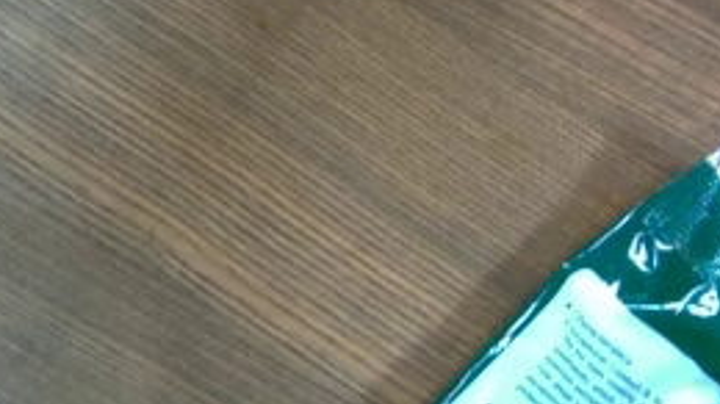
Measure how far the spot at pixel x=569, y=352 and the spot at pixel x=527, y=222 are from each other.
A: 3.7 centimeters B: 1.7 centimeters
A
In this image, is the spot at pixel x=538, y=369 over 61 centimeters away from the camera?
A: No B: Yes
A
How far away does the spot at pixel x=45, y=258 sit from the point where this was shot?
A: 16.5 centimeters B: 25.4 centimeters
B
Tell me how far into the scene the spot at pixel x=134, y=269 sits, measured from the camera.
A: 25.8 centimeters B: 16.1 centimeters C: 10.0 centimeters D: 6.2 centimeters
A
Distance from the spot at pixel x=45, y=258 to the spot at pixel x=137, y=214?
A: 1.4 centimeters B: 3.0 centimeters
B
